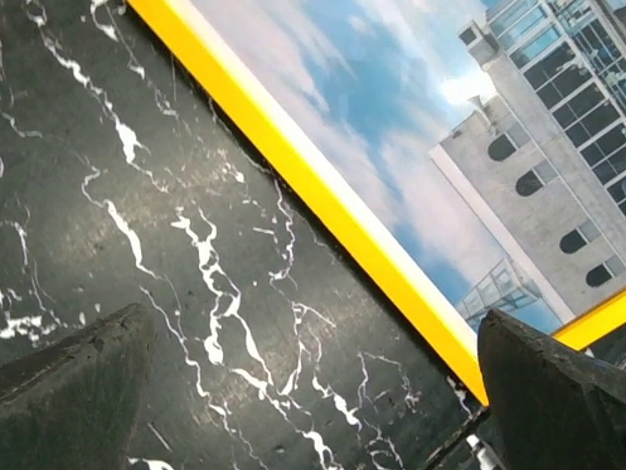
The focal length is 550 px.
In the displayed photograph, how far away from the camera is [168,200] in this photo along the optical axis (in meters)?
0.397

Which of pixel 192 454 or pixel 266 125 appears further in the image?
pixel 266 125

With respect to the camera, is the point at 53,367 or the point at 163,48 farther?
the point at 163,48

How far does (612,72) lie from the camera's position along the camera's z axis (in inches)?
14.74

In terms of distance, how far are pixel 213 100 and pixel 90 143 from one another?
9.6 cm

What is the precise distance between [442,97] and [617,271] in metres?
0.195

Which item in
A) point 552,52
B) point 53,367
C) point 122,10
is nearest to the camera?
point 53,367

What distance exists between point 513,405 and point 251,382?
30.6 centimetres

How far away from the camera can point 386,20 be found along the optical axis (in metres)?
0.384

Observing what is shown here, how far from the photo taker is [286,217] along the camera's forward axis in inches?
16.95

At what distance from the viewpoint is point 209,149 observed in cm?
41.4

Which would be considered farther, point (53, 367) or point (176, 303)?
point (176, 303)

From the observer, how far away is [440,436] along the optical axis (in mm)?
460

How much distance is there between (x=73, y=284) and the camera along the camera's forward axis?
1.197ft

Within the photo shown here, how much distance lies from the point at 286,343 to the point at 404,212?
0.448 feet

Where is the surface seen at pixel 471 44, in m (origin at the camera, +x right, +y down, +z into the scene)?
(0.111, -0.133, 0.381)

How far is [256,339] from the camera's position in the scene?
0.409 metres

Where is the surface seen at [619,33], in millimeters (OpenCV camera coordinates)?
(208, -136, 366)

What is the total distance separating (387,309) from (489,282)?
8.6 centimetres

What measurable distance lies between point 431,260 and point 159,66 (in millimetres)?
255

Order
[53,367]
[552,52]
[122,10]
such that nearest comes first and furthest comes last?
[53,367] → [552,52] → [122,10]

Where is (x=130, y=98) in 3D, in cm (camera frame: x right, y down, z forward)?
(-13.1, -9.7, 39.5)

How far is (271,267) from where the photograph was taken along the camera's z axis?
0.421 m
